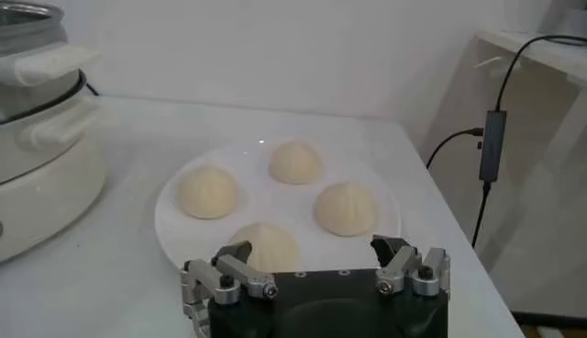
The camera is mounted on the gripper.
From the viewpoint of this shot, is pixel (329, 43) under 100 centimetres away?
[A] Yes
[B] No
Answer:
A
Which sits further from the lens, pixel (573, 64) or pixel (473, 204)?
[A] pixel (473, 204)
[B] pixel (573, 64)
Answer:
A
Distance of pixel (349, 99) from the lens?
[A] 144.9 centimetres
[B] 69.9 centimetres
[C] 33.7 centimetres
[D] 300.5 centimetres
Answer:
B
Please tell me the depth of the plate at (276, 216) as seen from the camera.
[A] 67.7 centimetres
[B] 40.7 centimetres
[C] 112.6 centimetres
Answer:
B
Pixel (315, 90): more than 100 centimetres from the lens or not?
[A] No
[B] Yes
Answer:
A
